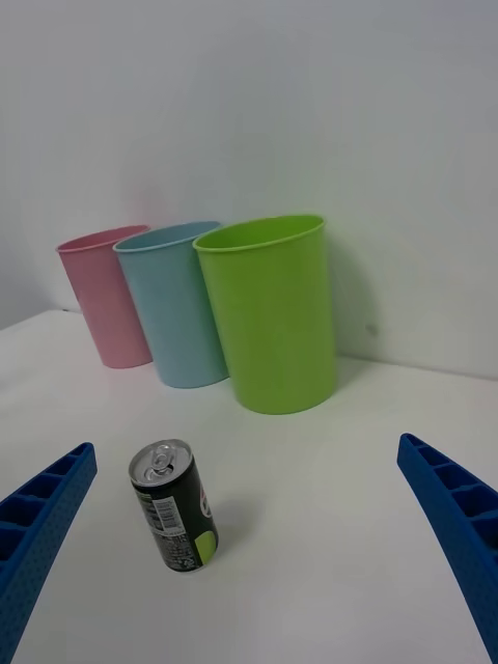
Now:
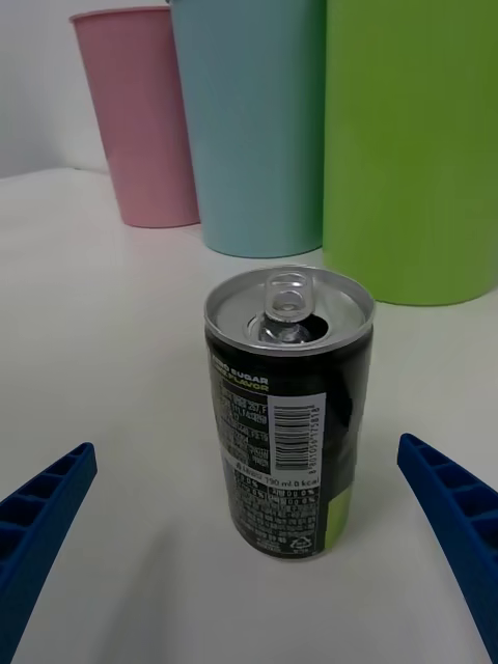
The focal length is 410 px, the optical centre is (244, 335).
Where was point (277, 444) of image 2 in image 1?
[162, 518]
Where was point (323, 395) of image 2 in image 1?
[171, 497]
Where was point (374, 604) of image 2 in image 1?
[221, 584]
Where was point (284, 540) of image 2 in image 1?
[181, 561]
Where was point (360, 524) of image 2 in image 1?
[222, 550]
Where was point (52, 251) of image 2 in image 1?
[54, 397]
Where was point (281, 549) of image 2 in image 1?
[181, 567]
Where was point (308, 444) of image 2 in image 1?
[174, 516]
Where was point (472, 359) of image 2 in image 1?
[304, 448]
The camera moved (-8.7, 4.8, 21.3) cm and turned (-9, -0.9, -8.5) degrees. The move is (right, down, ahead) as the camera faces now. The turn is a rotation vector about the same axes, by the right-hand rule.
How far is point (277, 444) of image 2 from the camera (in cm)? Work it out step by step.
Same point in image 1: (162, 518)
Lens distortion: small
With the camera's turn undone = (162, 518) rotated by (9, 0.9, 8.5) degrees = (153, 432)
Parallax in x = 153 - 277 = -124 px
Pixels from centre = 153 - 244 = -91 px
Depth = (focal length × move right - pixels from centre × move ahead) / parallax = (410 × (-8.7) - (-91) × 21.3) / (-124) = (-3567 - (-1938.3)) / (-124) = -1628.7 / (-124) = 13.1 cm
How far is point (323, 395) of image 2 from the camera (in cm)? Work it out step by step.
Same point in image 1: (171, 497)
Lens distortion: small
With the camera's turn undone = (171, 497) rotated by (9, 0.9, 8.5) degrees = (163, 415)
Parallax in x = 163 - 323 = -160 px
Pixels from centre = 163 - 244 = -81 px
Depth = (focal length × move right - pixels from centre × move ahead) / parallax = (410 × (-8.7) - (-81) × 21.3) / (-160) = (-3567 - (-1725.3)) / (-160) = -1841.7 / (-160) = 11.5 cm
